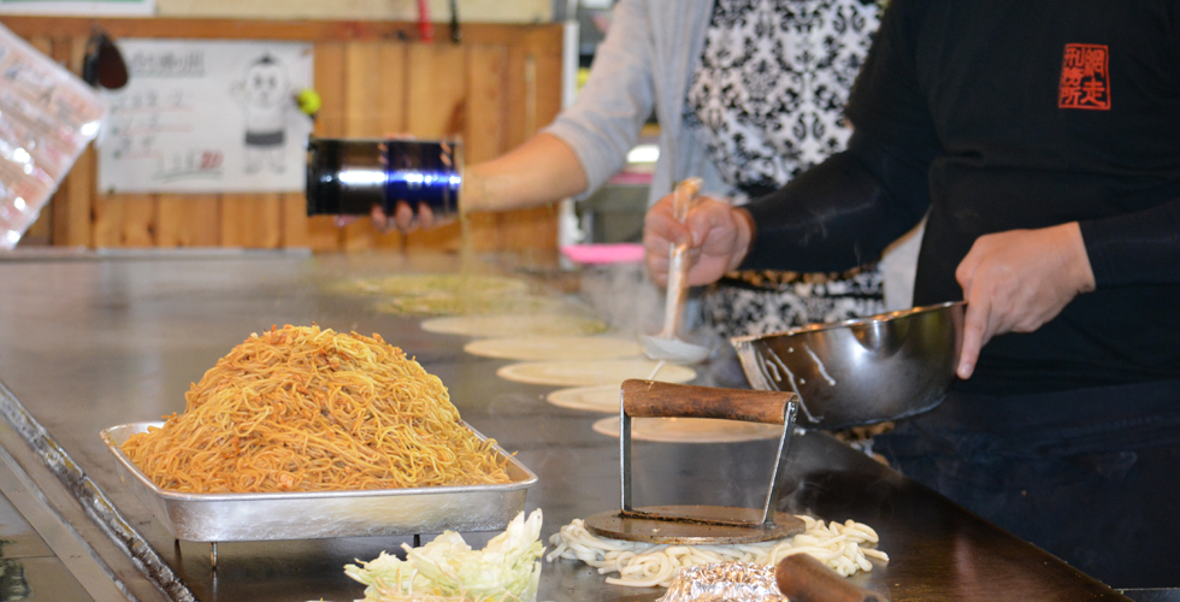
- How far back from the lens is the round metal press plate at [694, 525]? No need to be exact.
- About 1.4 m
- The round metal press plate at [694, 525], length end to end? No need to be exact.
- About 0.2 m
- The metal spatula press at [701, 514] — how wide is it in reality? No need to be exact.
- About 0.2 m
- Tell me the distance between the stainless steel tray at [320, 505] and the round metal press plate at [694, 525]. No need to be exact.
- About 0.3 m
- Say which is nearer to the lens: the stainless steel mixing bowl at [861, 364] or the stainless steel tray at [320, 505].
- The stainless steel tray
